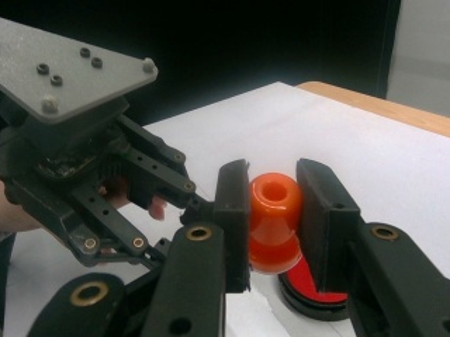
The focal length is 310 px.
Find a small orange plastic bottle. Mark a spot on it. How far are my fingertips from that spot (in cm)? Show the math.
Where the fingertips would meet: at (269, 186), depth ~ 11.2 cm
Small orange plastic bottle: at (273, 222), depth ~ 9.1 cm
Ahead = object depth - fingertip depth = 9.1 - 11.2 = -2.1 cm
Right of the fingertips ~ -0.1 cm
Down from the fingertips ~ 1.0 cm
Straight-line distance = sqrt(ahead**2 + right**2 + down**2) = sqrt((-2.1)**2 + (-0.1)**2 + 1.0**2) = 2.3 cm
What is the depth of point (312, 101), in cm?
53.3
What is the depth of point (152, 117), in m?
0.685
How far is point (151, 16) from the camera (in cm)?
74.0
